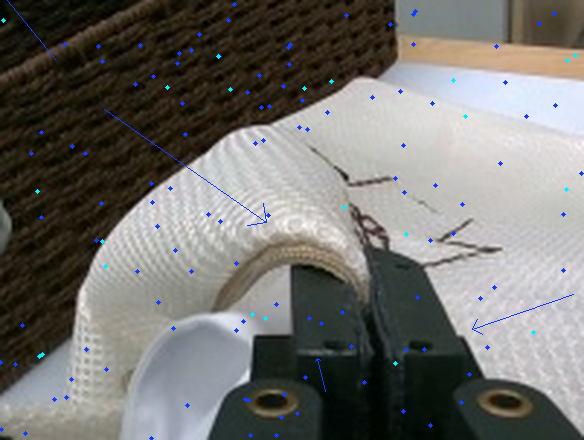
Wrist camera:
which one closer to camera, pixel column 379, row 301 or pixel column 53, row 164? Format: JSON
{"value": "pixel column 379, row 301"}
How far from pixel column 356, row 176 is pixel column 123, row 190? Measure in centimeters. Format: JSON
{"value_cm": 11.9}
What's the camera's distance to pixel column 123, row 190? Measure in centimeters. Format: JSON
{"value_cm": 30.6}
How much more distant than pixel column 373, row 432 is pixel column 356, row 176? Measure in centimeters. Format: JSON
{"value_cm": 25.2}
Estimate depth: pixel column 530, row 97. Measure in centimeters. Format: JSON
{"value_cm": 40.8}
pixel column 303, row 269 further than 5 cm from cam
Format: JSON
{"value": true}
